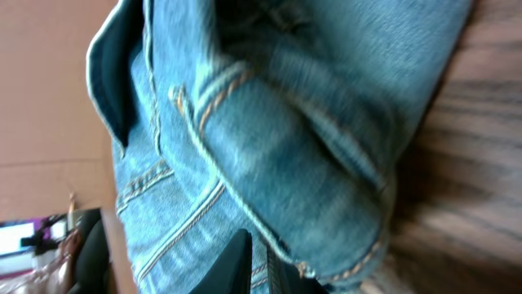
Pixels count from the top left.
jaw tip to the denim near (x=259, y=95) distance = 54 millimetres
